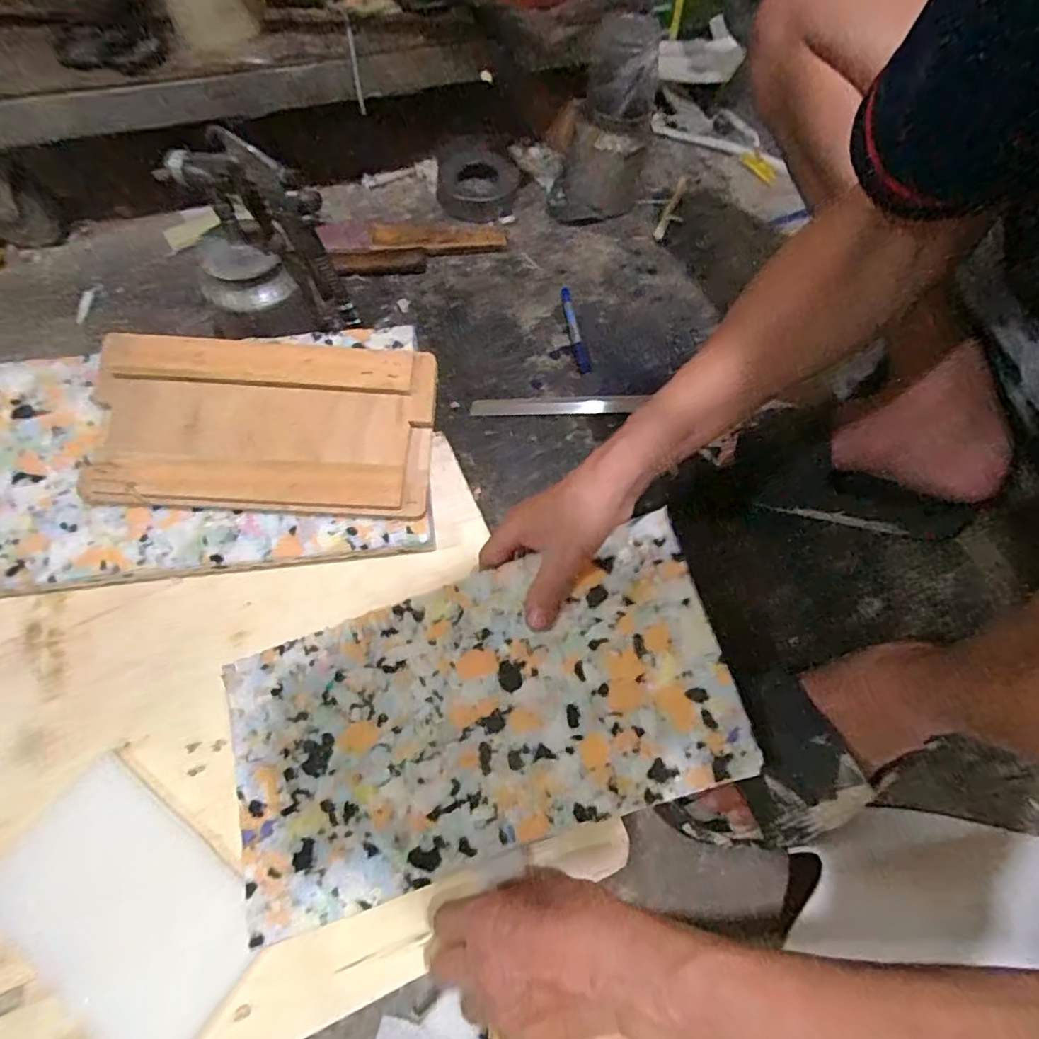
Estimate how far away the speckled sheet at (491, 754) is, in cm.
39.7
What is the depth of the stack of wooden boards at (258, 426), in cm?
49.4
